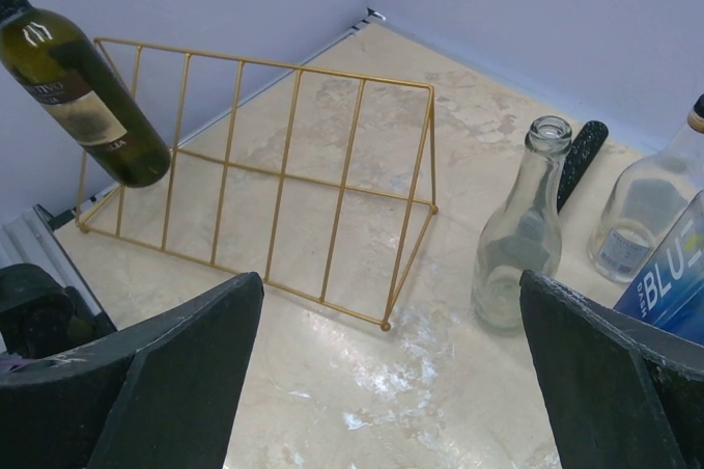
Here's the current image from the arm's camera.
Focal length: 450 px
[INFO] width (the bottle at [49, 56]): 68 mm
